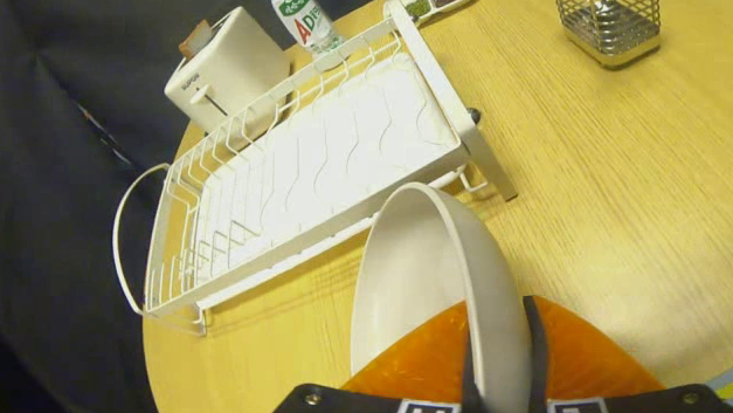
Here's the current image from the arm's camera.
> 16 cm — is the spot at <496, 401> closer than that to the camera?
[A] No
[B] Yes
[B] Yes
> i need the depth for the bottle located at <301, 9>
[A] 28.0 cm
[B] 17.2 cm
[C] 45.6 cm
[C] 45.6 cm
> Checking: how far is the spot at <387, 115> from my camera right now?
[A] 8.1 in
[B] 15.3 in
[B] 15.3 in
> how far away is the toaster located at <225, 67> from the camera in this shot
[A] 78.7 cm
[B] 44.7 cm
[B] 44.7 cm
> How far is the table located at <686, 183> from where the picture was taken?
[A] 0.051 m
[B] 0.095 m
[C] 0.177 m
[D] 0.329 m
[C] 0.177 m
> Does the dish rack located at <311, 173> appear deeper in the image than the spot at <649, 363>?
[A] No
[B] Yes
[B] Yes
